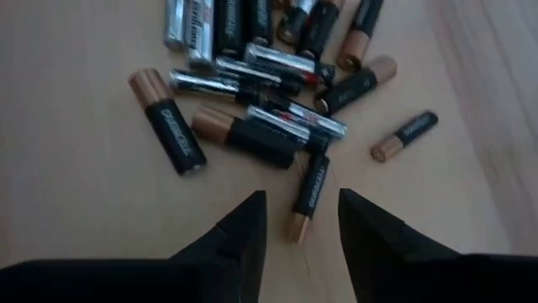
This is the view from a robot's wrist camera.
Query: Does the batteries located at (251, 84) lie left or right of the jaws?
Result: From what I can see, left.
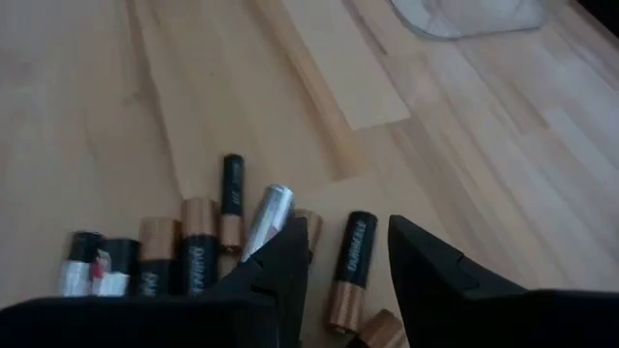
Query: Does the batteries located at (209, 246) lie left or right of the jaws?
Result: From what I can see, left.
